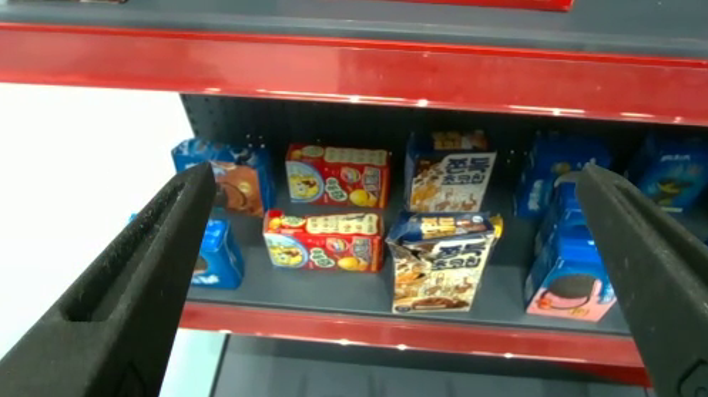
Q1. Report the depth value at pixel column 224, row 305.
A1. Roughly 576mm

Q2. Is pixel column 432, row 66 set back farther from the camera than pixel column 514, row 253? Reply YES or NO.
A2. NO

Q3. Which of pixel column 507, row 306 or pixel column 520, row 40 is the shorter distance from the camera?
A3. Pixel column 520, row 40

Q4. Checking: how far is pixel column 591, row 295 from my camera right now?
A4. Roughly 534mm

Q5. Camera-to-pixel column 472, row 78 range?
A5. Roughly 272mm

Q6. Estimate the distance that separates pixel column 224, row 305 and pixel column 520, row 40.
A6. Roughly 461mm

